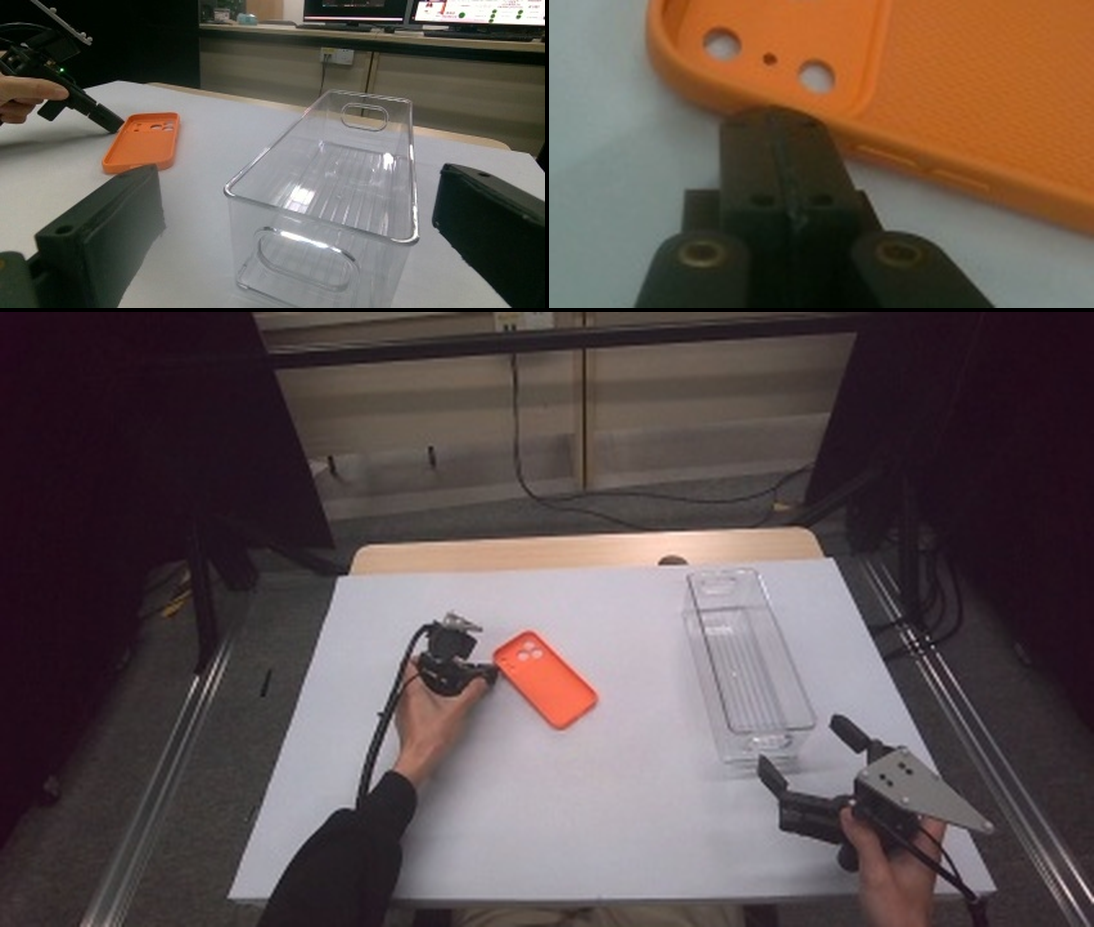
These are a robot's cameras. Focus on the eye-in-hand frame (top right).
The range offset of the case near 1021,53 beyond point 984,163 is 2.5 cm.
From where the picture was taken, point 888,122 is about 12.6 cm away.
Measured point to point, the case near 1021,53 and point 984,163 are 3.7 cm apart.
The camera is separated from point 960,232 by 12.3 cm.
